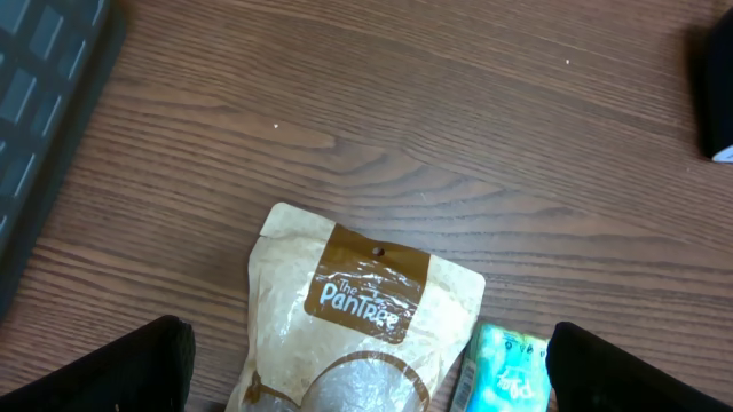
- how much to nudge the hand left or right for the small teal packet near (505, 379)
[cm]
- 8.6 centimetres to the right
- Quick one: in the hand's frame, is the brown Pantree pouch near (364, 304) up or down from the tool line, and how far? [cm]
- 8.3 centimetres down
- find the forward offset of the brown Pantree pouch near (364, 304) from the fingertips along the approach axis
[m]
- about 0.109 metres
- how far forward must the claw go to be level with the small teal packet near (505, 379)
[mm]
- about 89 millimetres
